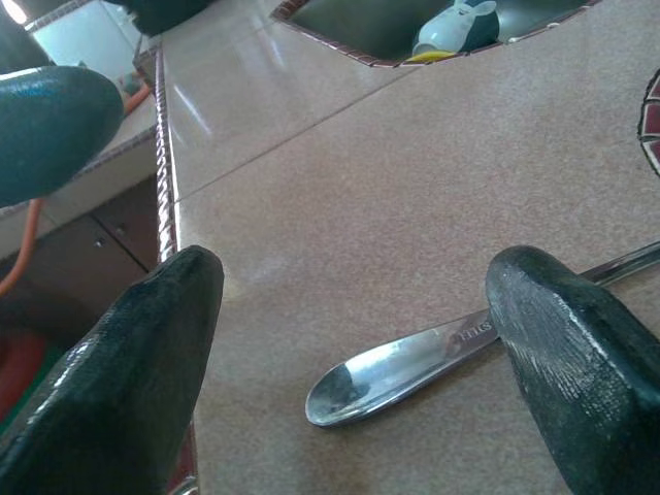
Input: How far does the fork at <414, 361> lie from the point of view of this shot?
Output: About 10.5 cm.
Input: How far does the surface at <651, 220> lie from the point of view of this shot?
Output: About 10.8 cm.
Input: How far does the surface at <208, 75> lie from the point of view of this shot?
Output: About 38.7 cm.
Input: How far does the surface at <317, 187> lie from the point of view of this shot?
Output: About 18.0 cm.
